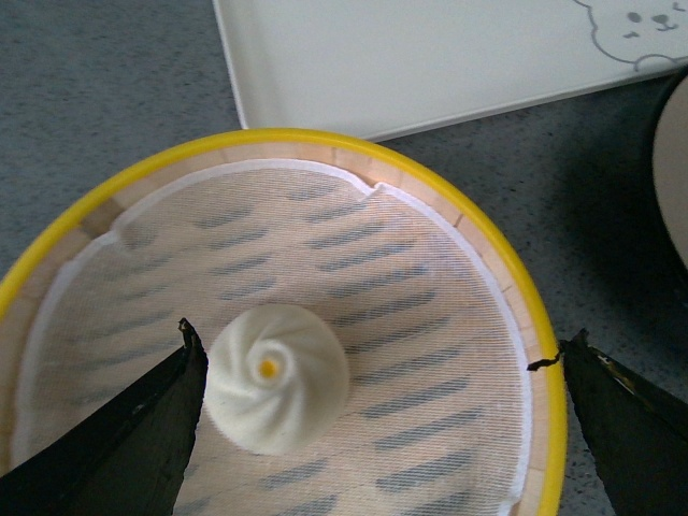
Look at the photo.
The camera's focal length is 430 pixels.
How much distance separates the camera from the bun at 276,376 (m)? 0.152
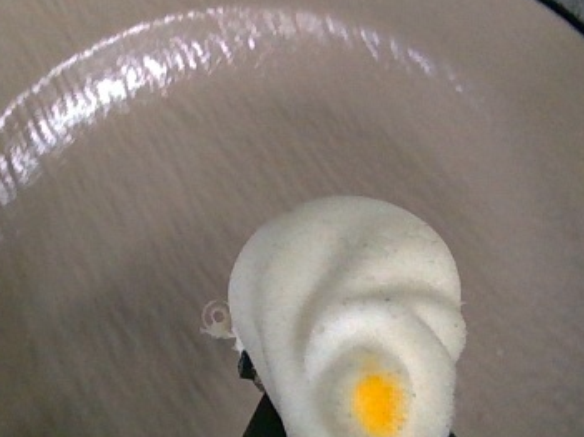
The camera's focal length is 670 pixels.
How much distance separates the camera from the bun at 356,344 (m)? 0.071
